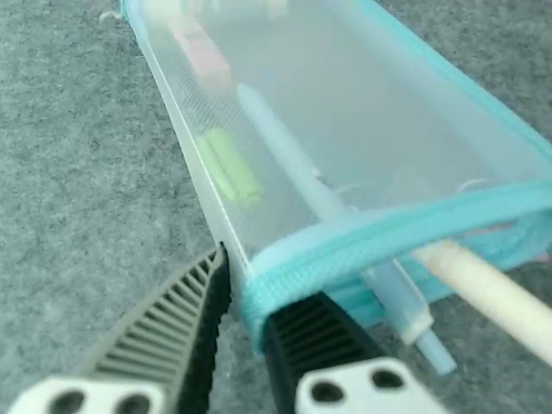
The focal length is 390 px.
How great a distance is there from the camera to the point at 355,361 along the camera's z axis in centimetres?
8.0

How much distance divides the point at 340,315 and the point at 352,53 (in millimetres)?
173

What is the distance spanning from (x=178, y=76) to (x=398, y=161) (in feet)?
0.364

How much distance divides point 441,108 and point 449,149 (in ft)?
0.087

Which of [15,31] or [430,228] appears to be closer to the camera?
[430,228]

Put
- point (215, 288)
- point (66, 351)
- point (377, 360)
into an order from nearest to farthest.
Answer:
point (377, 360) < point (215, 288) < point (66, 351)

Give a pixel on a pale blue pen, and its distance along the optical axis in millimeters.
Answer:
(297, 168), 160 millimeters

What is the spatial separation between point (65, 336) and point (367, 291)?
0.125 metres

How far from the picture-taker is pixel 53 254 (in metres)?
0.176

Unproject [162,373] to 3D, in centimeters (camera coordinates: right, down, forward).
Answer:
(-2.2, 3.4, 7.9)

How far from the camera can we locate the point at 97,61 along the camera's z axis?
227 millimetres

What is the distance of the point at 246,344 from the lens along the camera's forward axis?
156mm

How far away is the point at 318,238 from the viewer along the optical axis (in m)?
0.104

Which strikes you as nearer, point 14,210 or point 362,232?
point 362,232

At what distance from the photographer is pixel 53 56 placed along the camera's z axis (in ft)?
0.742

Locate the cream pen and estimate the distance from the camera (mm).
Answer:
[483,294], 115 mm

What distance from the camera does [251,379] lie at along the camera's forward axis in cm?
15.3

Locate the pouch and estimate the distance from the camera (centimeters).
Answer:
[362,129], 18.0 centimeters

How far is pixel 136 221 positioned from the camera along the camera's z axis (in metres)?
0.185

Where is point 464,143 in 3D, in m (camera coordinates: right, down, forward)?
(0.089, -0.028, 0.180)
